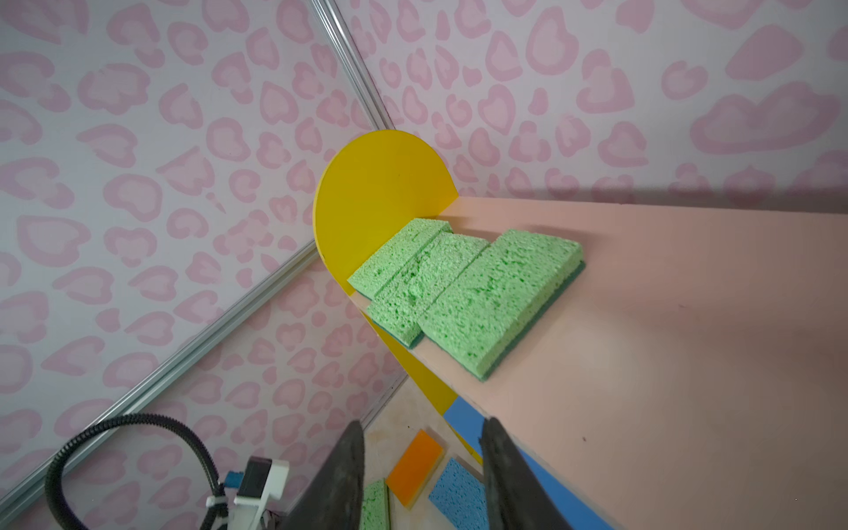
(1) If you moved straight from the lens to each object at the same pace, which trip, to the green sponge at pixel (x=499, y=293) or the orange sponge at pixel (x=416, y=466), would be quicker?
Solution: the green sponge
(2) First claim: the green sponge at pixel (x=499, y=293) is not nearer the camera than the orange sponge at pixel (x=416, y=466). Second claim: the orange sponge at pixel (x=416, y=466) is not nearer the camera than the green sponge at pixel (x=499, y=293). Which is accurate, the second claim or the first claim?
Solution: the second claim
